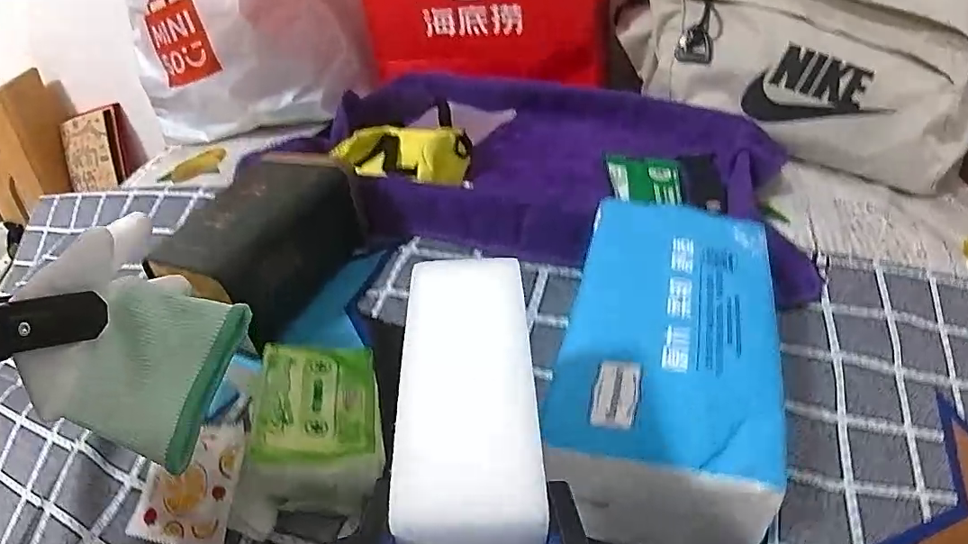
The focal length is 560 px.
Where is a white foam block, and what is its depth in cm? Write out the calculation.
Pixel: (469, 392)
Edges: (394, 434), (540, 434)
Size in the image = 540 - 394 = 146 px
Physical size ≈ 2.9 cm
Distance = focal length * physical size / size in the image = 560 * 2.9 / 146 = 11.1 cm
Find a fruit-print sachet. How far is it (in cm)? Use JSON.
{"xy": [189, 490], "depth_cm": 22.7}
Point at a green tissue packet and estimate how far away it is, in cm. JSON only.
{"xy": [316, 419], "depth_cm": 22.2}
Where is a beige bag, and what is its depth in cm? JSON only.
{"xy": [803, 75], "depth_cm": 35.3}
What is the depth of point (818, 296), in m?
0.279
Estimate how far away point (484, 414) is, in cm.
10.9
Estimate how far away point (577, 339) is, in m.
0.205
